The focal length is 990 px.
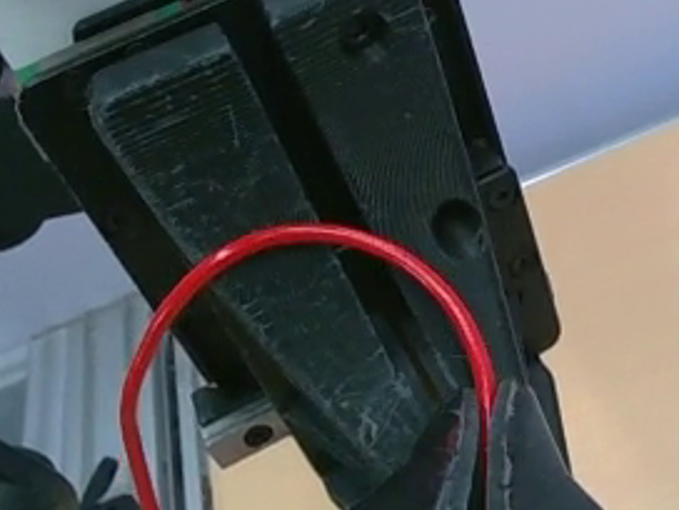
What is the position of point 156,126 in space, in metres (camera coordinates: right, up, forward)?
(-0.026, 0.018, 0.150)

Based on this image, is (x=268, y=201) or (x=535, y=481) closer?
(x=535, y=481)

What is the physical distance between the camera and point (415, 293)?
0.158 m

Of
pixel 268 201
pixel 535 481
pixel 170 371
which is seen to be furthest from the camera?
pixel 170 371

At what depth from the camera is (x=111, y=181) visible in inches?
6.48

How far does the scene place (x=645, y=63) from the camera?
691 mm

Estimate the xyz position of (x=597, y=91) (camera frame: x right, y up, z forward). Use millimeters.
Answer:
(186, 119, 699)

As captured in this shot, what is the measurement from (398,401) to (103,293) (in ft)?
2.028

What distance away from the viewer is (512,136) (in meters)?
0.709

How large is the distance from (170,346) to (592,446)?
318mm

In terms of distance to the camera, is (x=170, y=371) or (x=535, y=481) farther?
(x=170, y=371)

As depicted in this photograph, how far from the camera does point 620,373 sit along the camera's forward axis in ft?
1.715

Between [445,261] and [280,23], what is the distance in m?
0.044

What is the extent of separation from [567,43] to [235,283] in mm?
565

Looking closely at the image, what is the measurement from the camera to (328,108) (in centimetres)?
15.3

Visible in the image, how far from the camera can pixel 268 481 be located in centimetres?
57.1

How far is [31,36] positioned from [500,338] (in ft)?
0.286

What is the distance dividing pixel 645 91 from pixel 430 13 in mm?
572

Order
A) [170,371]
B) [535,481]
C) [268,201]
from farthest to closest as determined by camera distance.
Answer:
[170,371] > [268,201] > [535,481]

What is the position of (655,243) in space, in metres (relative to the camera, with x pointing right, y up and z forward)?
(0.193, 0.007, 0.586)

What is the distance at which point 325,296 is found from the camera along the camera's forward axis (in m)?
0.157

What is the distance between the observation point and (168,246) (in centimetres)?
17.0
